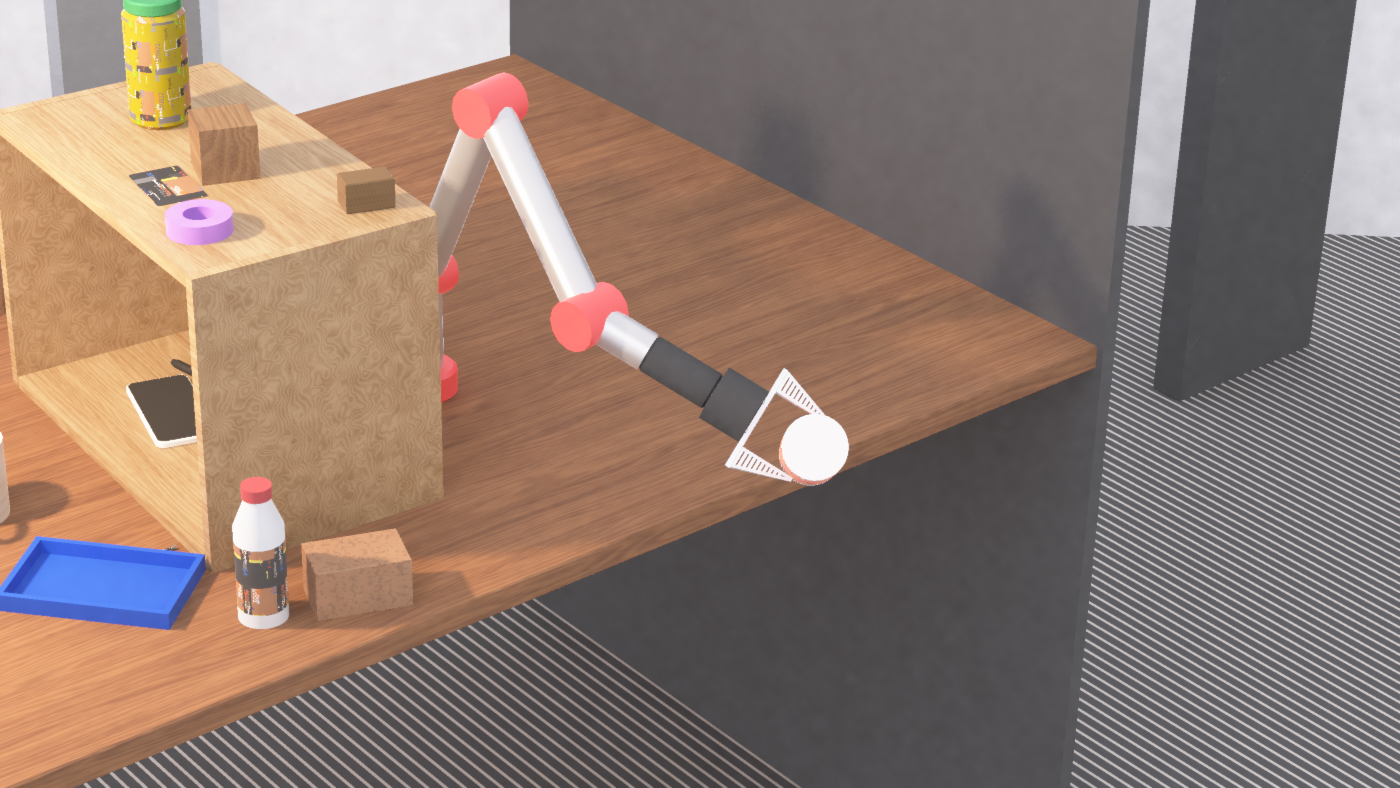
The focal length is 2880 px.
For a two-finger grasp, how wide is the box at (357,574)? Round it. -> 11 centimeters
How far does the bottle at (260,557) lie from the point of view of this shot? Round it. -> Maybe 278 centimeters.
